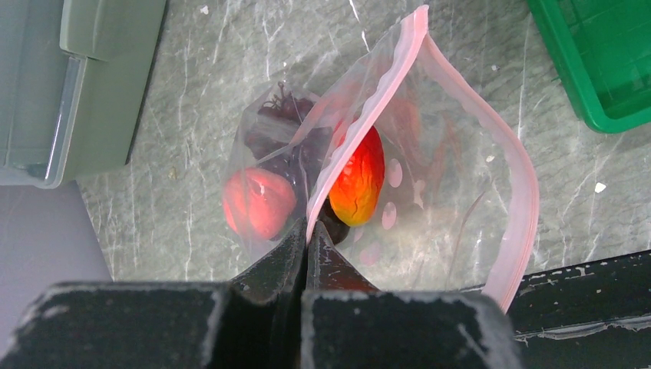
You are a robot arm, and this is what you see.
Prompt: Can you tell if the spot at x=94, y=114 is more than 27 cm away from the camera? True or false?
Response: True

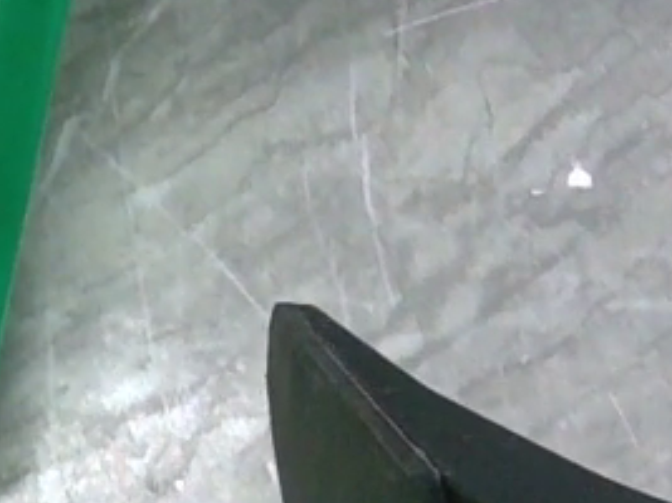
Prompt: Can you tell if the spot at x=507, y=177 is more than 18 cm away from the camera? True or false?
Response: True

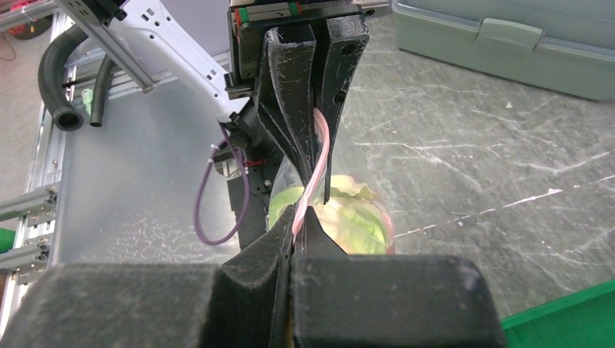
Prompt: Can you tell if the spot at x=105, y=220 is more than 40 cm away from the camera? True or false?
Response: True

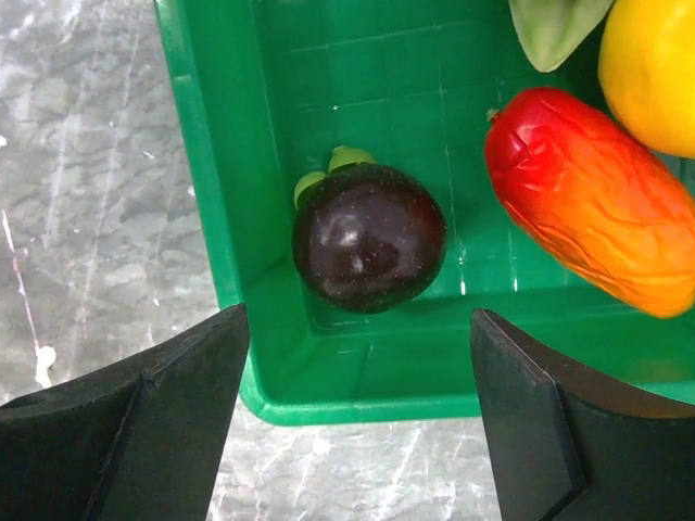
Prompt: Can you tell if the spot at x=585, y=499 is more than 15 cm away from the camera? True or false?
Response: False

